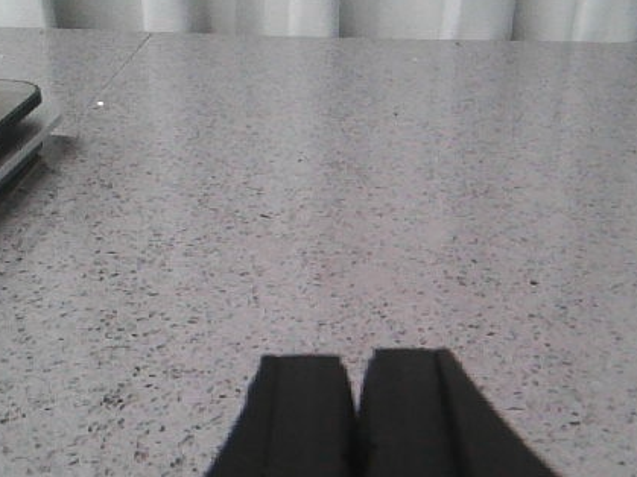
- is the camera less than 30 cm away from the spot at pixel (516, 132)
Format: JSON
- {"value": false}
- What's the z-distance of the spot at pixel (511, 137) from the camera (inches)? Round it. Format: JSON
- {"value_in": 18}
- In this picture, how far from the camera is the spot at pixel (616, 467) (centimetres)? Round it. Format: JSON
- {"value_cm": 22}
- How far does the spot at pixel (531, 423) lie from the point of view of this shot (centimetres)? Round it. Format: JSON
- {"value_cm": 24}
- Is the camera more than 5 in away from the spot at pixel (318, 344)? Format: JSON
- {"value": true}
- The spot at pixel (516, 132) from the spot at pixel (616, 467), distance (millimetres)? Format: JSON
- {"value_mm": 278}
